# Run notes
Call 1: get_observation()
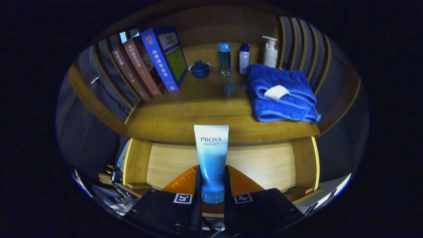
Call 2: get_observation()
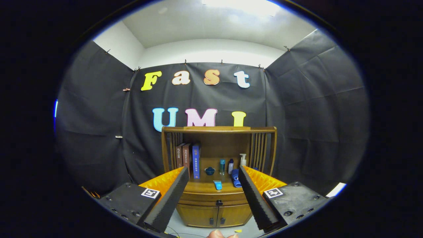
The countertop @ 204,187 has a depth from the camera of 0.532 m.
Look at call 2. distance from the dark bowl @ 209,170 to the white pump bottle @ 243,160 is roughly 0.253 m
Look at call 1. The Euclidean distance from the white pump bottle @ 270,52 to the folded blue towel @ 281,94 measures 0.211 m.
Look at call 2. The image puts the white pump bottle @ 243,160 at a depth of 0.725 m.
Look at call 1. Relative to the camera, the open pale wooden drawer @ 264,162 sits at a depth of 0.273 m.
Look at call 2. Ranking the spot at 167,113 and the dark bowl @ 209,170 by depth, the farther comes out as the spot at 167,113.
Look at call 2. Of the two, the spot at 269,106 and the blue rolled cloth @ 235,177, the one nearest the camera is the blue rolled cloth @ 235,177.
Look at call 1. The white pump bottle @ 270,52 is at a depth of 0.233 m.
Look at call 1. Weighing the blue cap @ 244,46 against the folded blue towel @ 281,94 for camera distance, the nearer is the folded blue towel.
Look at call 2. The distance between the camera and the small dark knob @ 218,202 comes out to 0.452 m.
